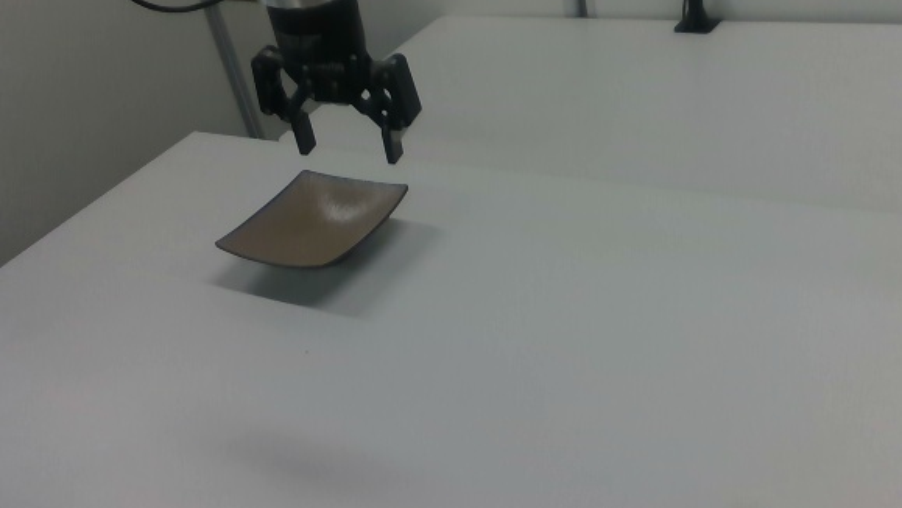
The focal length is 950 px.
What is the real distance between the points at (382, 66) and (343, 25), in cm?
4.9
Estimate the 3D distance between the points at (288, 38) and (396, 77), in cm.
9.4
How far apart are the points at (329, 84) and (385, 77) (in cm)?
5.3
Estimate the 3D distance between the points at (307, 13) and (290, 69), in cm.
7.8
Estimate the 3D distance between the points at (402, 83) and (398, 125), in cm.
4.1
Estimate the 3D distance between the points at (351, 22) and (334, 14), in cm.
2.1
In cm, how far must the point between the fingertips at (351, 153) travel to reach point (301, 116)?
5.8
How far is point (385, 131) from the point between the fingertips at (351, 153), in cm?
6.1
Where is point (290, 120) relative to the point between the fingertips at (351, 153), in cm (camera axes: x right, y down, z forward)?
-5.3, -2.9, -1.8
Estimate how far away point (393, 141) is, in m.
0.858
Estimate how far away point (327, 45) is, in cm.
78.4
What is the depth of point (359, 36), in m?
0.804
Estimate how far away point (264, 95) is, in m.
0.866
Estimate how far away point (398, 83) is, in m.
0.812
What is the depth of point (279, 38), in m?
0.791
